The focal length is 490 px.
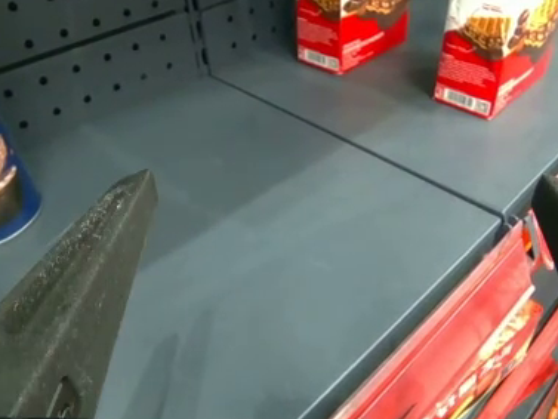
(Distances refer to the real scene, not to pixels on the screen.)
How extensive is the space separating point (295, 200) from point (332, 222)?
29mm

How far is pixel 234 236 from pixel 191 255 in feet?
0.083

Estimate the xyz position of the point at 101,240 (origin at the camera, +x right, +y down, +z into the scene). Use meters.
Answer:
(-0.036, 0.006, 0.101)

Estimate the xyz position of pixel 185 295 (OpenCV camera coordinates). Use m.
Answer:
(-0.046, 0.043, 0.245)

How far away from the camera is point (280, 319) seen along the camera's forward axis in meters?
0.232

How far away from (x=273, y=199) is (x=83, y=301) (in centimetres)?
20.5

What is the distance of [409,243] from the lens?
25.7 cm

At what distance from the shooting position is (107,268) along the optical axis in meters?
0.099

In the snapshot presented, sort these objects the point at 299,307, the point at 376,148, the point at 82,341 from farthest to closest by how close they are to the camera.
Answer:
the point at 376,148
the point at 299,307
the point at 82,341

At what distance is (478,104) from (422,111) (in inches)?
1.64

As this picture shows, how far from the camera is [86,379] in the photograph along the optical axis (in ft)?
0.292

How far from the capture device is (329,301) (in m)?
0.236

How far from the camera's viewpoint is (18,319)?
8.4 centimetres

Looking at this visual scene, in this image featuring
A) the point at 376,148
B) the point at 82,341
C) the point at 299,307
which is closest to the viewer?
the point at 82,341

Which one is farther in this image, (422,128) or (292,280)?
(422,128)

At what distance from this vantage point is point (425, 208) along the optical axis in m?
0.276

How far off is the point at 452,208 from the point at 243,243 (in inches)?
4.79

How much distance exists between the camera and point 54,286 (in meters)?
0.090

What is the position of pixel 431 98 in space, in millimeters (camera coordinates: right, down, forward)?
(121, -87, 376)

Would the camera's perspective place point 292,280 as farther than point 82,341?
Yes

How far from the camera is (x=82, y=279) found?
92mm

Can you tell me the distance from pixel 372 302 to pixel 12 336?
0.596 ft
